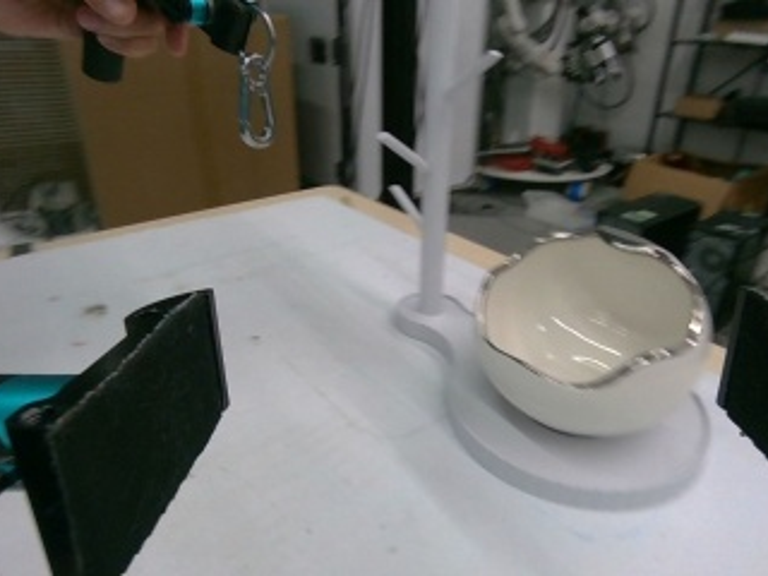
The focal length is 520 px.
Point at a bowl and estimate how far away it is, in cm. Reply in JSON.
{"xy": [594, 318], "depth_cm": 35.8}
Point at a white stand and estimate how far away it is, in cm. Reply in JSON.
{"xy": [630, 471], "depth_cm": 28.9}
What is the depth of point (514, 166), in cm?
314.9
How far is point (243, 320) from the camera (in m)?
0.450
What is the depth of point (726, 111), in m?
2.749
